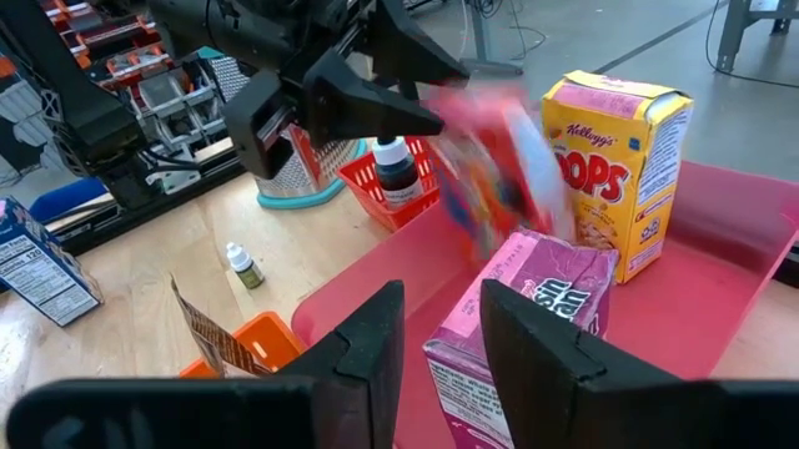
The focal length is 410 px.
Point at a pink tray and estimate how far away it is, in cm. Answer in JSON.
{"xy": [681, 307], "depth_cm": 26.0}
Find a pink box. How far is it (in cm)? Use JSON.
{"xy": [558, 273], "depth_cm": 15.1}
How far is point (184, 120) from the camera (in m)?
1.976
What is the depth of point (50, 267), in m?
0.377
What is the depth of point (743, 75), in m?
2.048
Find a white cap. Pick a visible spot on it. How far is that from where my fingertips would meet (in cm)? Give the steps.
Where the fingertips would meet: at (441, 294), depth ≈ 10.9 cm
White cap: at (392, 151), depth ≈ 31.9 cm
Ahead = object depth - fingertip depth = 31.9 - 10.9 = 21.0 cm
Right of the fingertips ≈ -1.8 cm
Down from the fingertips ≈ -7.7 cm
Straight-line distance = √(ahead² + right² + down²) = √(21.0² + (-1.8)² + (-7.7)²) = 22.4 cm
